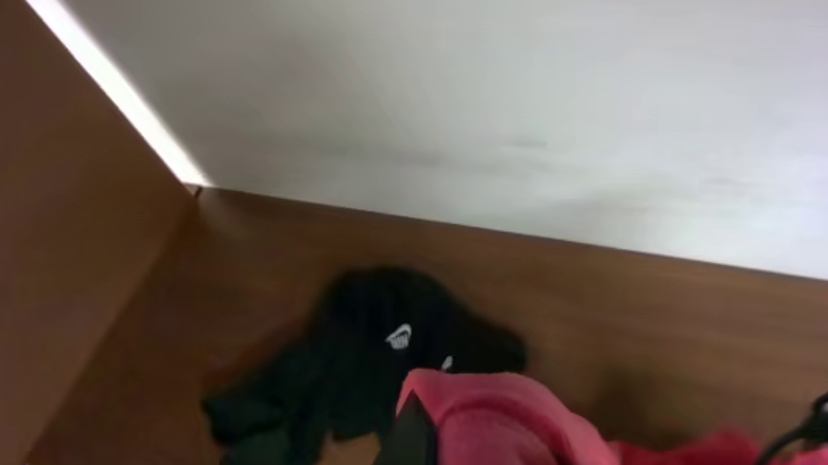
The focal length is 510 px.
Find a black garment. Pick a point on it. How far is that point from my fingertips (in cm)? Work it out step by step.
Where the fingertips would meet: at (442, 412), depth ≈ 9.5 cm
Black garment: at (391, 327), depth ≈ 59.1 cm
Forward = object depth - fingertip depth = 59.1 - 9.5 = 49.6 cm
Right of the fingertips ≈ -6.3 cm
Down from the fingertips ≈ 7.7 cm
Straight-line distance = √(forward² + right² + down²) = √(49.6² + (-6.3)² + 7.7²) = 50.6 cm
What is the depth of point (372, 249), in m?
0.689
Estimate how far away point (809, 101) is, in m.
0.401
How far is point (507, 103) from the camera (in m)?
0.492
